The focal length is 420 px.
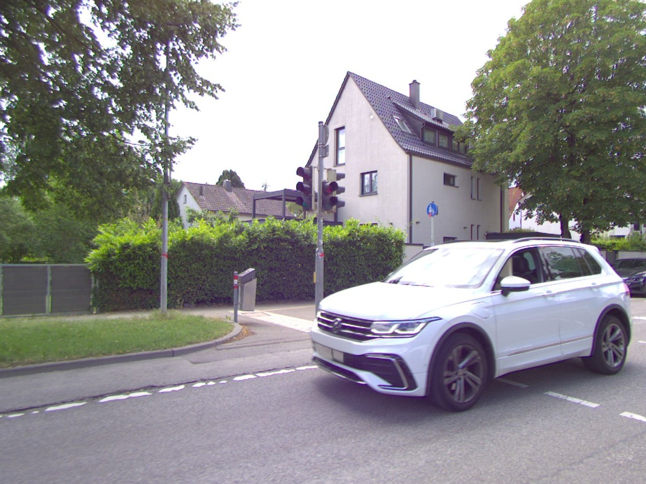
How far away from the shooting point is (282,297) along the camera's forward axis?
13.9 m

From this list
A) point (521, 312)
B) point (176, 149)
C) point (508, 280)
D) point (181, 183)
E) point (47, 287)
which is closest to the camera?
point (521, 312)

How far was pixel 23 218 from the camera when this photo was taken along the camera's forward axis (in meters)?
24.4

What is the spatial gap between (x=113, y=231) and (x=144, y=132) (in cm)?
677

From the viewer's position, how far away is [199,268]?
529 inches

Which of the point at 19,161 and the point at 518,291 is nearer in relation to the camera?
the point at 518,291

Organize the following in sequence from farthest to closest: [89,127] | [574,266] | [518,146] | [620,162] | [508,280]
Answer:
[620,162] > [518,146] > [89,127] > [574,266] > [508,280]

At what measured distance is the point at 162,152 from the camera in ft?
26.7

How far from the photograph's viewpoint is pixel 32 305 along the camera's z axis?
1198 cm

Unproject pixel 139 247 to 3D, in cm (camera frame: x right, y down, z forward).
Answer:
(-582, 17, 1287)

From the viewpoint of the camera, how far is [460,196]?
24.8 meters

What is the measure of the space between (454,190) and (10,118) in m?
21.6

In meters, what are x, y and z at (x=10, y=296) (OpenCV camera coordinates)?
(-9.17, 1.55, 11.70)

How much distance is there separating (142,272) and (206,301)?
7.35ft

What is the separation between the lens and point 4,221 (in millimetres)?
24036

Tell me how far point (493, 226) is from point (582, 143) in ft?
23.5

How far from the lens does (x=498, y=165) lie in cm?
2141

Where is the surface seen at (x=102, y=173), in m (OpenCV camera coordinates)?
(-4.42, -1.32, 8.10)

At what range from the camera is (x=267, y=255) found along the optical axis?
45.4 feet

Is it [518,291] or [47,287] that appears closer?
[518,291]

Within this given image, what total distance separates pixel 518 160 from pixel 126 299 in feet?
65.0

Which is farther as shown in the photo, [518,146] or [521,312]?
[518,146]

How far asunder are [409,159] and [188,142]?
48.3 ft
